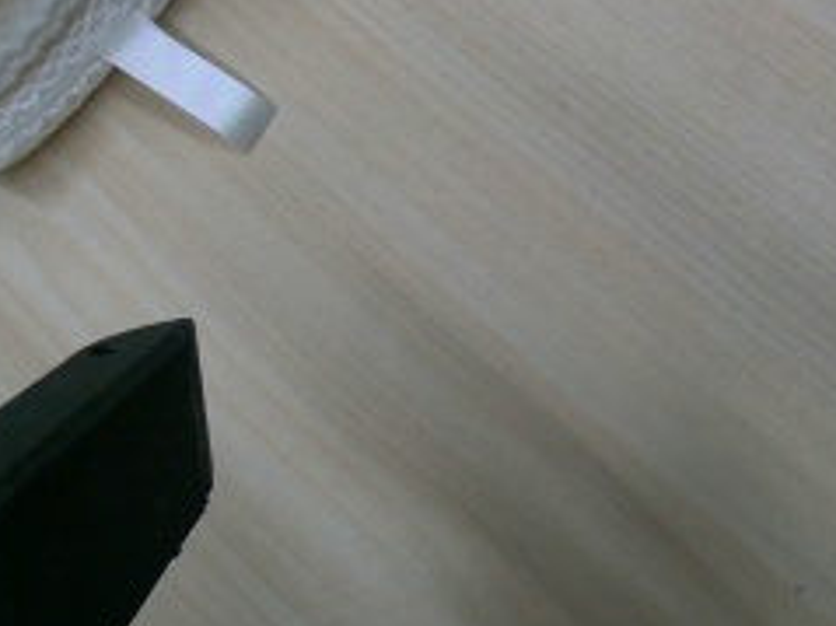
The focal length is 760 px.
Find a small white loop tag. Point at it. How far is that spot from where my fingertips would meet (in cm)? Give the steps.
Where the fingertips would meet: pixel (562, 358), depth ≈ 11.2 cm
Small white loop tag: pixel (190, 85), depth ≈ 14.4 cm
Ahead = object depth - fingertip depth = 14.4 - 11.2 = 3.2 cm
Right of the fingertips ≈ -6.8 cm
Down from the fingertips ≈ -4.9 cm
Straight-line distance = √(ahead² + right² + down²) = √(3.2² + (-6.8)² + (-4.9)²) = 9.0 cm
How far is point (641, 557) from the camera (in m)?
0.13
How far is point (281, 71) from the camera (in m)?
0.15
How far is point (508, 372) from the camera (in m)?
0.14
